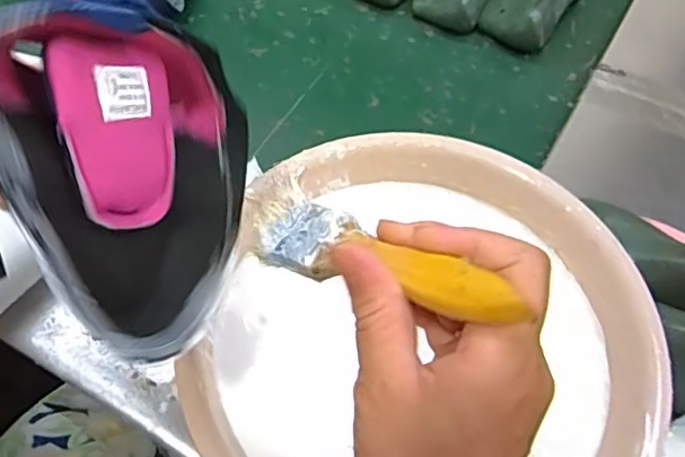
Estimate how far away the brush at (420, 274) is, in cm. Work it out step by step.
Edge pixels: (262, 222), (530, 310)
Actual size across the line of sight ≈ 11.7 cm
Apparent size = √((530 − 262)² + (310 − 222)²) = 282 px
Focal length ≈ 630 px
Depth = focal length × actual size ÷ apparent size = 630 × 11.7 ÷ 282 = 26.1 cm
